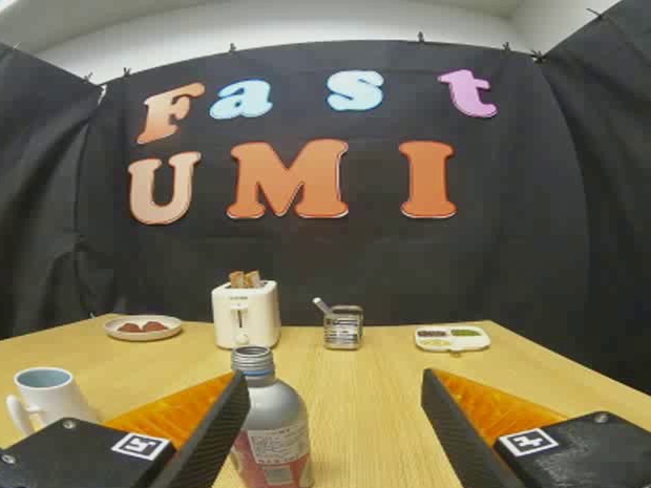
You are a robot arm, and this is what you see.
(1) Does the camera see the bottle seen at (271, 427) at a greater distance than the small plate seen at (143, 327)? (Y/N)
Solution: N
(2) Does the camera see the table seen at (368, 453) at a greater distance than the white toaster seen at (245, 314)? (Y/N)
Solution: N
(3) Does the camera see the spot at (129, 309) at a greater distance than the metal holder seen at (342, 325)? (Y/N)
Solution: Y
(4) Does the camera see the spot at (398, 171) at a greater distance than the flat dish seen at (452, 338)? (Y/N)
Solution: Y
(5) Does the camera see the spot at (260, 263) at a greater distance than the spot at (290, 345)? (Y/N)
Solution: Y
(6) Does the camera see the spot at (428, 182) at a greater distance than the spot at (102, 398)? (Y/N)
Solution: Y
